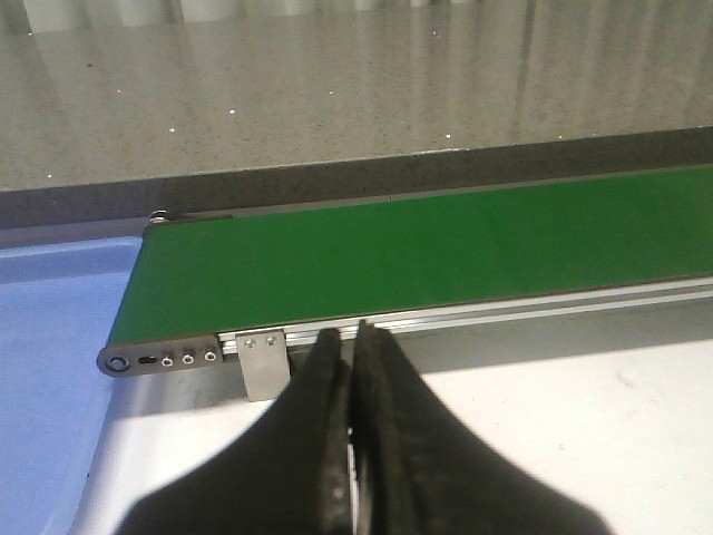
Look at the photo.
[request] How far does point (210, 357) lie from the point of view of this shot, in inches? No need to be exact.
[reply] Approx. 15 in
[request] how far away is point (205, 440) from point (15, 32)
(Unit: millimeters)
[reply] Approx. 1000 mm
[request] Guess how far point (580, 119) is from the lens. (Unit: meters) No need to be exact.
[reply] Approx. 0.58 m
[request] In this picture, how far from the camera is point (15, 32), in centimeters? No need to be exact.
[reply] Approx. 104 cm
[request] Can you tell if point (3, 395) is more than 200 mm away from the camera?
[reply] Yes
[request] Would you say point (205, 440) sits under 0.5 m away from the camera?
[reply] Yes
